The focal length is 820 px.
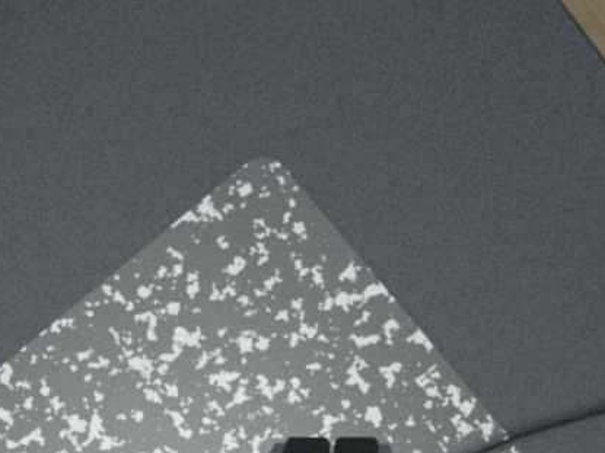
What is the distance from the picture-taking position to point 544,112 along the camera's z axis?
0.379 metres

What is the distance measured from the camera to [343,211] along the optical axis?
0.393 m

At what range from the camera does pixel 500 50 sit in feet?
1.233

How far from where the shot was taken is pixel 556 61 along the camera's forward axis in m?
0.375

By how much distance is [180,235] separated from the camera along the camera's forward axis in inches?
15.73

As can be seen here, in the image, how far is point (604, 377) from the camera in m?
0.396

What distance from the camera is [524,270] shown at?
1.281 feet
